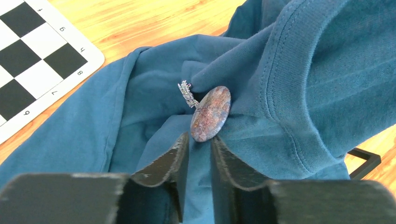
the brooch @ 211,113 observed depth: 6 inches
